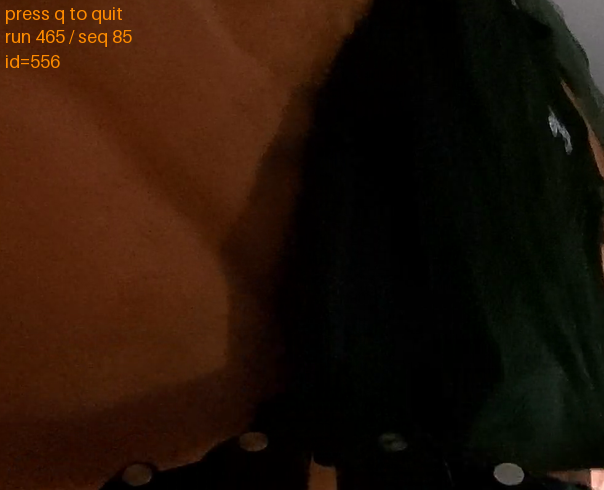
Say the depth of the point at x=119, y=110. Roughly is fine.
10 centimeters
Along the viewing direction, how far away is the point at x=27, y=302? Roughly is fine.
8 centimeters
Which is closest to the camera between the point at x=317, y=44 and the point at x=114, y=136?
The point at x=114, y=136
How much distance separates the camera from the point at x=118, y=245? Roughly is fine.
10 centimeters
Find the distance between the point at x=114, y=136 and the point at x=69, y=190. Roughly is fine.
2 centimeters
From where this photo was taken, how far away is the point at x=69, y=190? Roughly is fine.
10 centimeters
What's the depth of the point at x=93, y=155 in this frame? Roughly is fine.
10 centimeters
